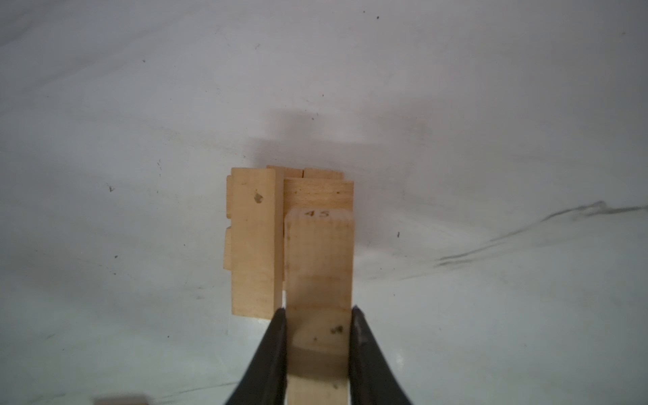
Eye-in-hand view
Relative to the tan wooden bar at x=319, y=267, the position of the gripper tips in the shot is lower.
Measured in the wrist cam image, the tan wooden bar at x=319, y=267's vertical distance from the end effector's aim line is 2.9 centimeters up.
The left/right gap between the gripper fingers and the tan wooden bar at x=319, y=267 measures 0.2 centimeters right.
